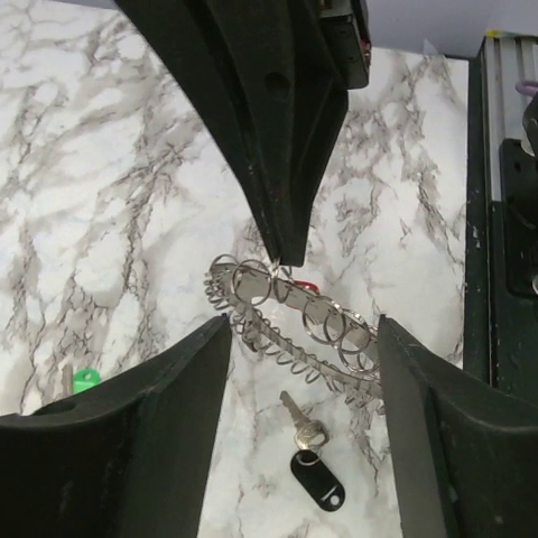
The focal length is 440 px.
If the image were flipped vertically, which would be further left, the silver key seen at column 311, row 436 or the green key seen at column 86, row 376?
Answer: the green key
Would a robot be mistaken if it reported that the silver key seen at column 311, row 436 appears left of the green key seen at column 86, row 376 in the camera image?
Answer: yes
